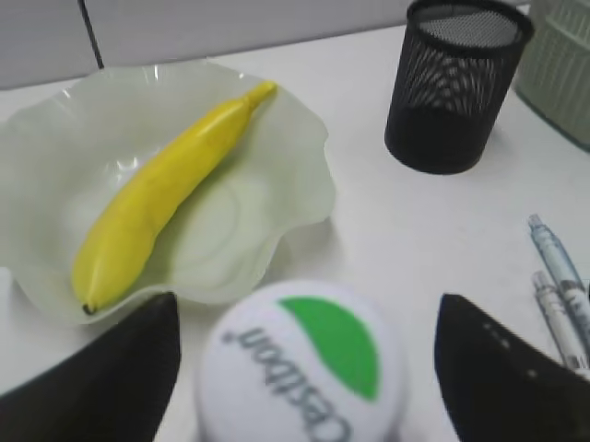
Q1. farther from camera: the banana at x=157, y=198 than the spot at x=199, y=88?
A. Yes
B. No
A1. B

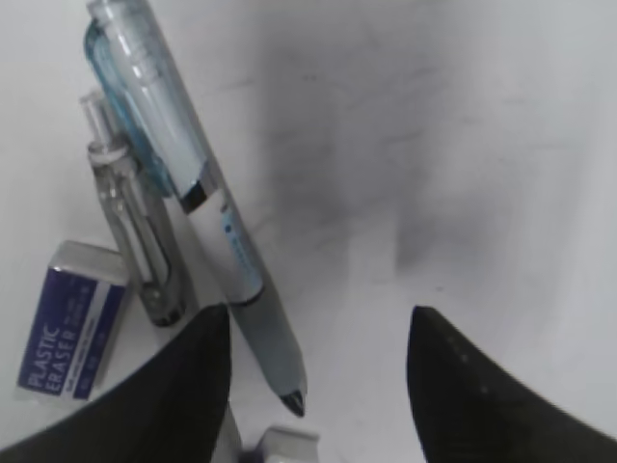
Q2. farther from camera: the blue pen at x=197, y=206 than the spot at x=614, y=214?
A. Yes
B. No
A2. B

